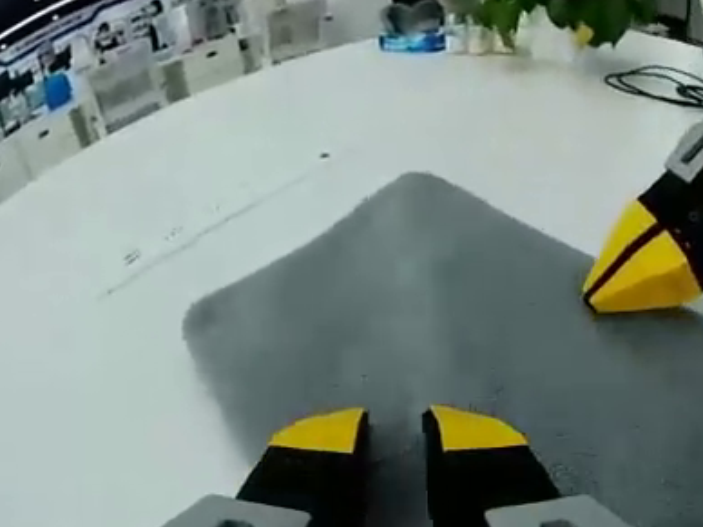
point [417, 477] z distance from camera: 0.124 m
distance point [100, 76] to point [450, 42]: 2.370 m
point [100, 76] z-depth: 1.917 m
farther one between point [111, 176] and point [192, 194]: point [111, 176]
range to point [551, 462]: 0.119 m
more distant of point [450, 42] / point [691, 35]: point [691, 35]
